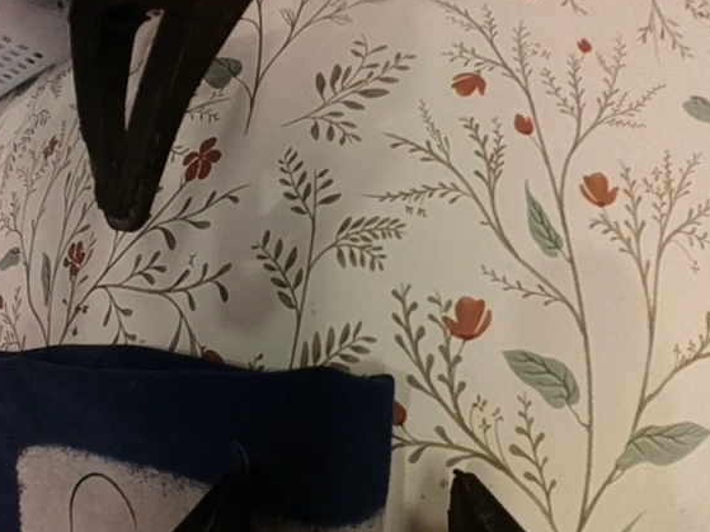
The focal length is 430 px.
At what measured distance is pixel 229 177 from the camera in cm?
15.3

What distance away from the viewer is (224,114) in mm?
165

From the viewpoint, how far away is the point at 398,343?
11.9 centimetres

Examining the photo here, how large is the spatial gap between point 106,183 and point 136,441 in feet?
0.236

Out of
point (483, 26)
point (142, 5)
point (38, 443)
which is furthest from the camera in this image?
point (483, 26)

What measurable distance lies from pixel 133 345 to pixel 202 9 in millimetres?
113

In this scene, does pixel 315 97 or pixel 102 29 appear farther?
pixel 315 97

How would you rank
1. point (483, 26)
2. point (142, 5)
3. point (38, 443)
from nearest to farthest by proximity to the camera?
point (142, 5)
point (38, 443)
point (483, 26)

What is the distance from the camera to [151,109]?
0.083 metres

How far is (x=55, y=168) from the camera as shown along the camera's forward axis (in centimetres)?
19.4

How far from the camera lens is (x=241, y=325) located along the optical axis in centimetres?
13.3

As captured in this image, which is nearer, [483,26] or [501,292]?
[501,292]

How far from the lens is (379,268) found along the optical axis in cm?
12.7

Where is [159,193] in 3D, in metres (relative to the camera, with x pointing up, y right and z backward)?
(0.030, -0.079, -0.162)

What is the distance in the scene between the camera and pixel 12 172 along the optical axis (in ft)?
0.693

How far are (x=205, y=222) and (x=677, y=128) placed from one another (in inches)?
6.67

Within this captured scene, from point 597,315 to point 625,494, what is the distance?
1.98 inches

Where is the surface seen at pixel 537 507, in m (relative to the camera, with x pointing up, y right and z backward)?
(-0.063, 0.048, -0.094)

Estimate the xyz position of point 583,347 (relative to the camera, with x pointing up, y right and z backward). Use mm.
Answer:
(-22, 62, -104)

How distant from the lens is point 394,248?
0.127 m

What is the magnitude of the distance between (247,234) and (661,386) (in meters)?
0.136
